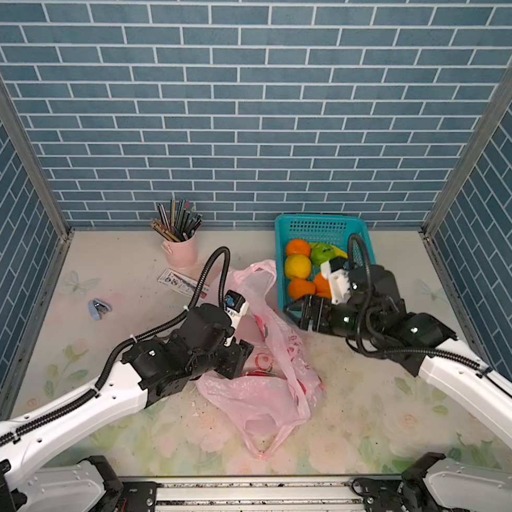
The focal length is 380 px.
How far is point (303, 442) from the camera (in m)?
0.832
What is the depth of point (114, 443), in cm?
83.0
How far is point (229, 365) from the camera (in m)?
0.683
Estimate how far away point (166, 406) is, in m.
0.878
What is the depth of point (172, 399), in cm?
88.7
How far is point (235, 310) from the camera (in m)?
0.674
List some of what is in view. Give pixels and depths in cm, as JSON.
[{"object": "small blue clip", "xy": [97, 308], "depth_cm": 101.8}, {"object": "pink pencil cup", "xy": [175, 252], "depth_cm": 106.4}]
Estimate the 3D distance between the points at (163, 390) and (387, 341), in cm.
33.2
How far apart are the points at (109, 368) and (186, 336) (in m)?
0.118
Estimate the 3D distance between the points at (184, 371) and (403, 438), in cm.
56.5
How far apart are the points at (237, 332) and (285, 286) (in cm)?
19.2
